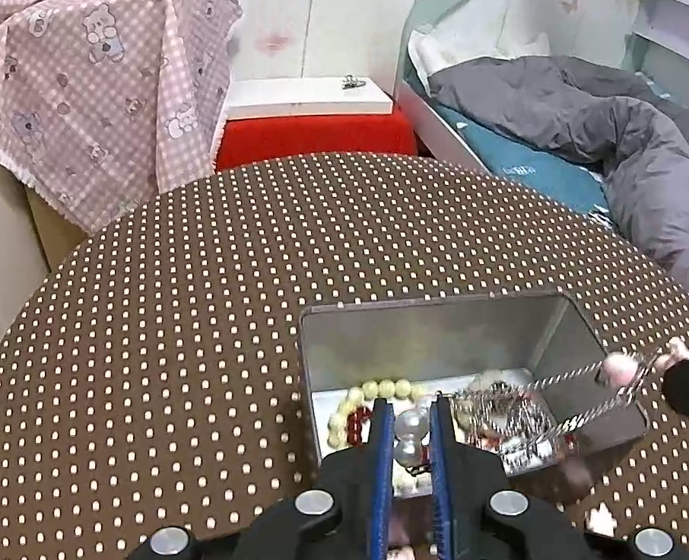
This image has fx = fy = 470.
**So how much further back is pixel (182, 372) than pixel (213, 447), then?**
3.6 cm

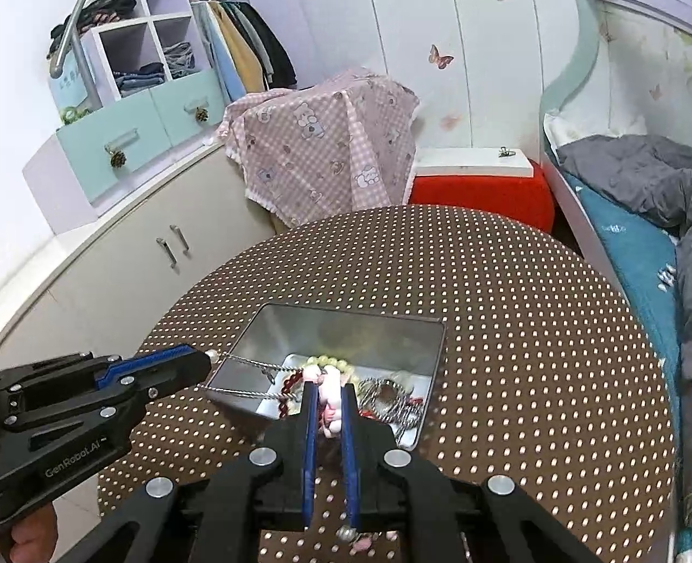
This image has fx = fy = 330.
**So how much further back is pixel (565, 220) than pixel (472, 381), then?**
115.9 cm

